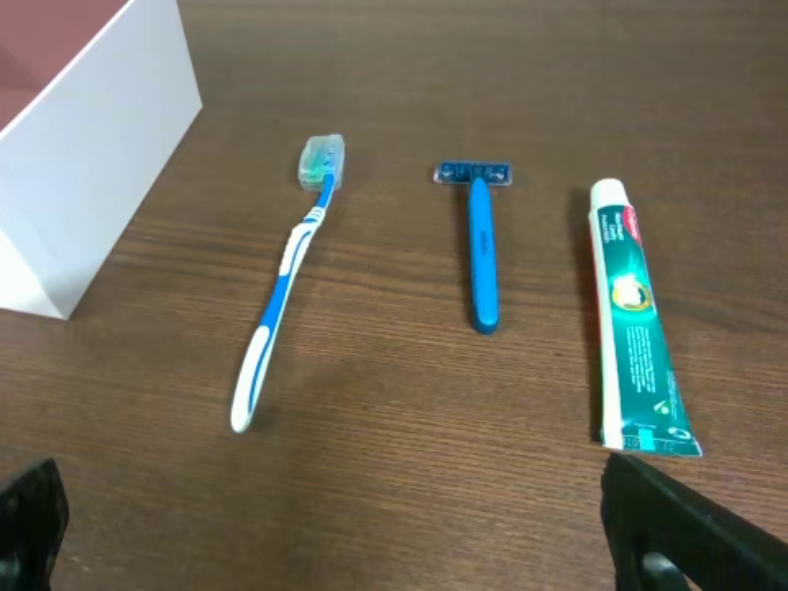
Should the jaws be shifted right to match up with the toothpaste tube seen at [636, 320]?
yes
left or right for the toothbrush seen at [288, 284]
Left, I think.
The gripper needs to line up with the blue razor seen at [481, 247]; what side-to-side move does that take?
Roughly 8.0 cm to the right for the blue razor seen at [481, 247].
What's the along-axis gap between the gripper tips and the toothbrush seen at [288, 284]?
Looks like 17.2 cm.
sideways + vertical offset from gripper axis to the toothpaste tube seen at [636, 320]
In the gripper's frame, pointing the fingers straight at the toothpaste tube seen at [636, 320] calls for a shift of 13.5 cm to the right and 3.4 cm down.
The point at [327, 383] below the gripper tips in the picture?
No.
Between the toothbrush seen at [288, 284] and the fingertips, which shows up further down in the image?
The fingertips are further down in the image.
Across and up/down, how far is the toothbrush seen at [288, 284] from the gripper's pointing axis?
In gripper coordinates, pointing the fingers straight at the toothbrush seen at [288, 284] calls for a shift of 1.7 cm to the left and 3.5 cm down.
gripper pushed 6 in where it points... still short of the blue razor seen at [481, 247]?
yes
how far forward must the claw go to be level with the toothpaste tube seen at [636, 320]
Still 13.1 cm.
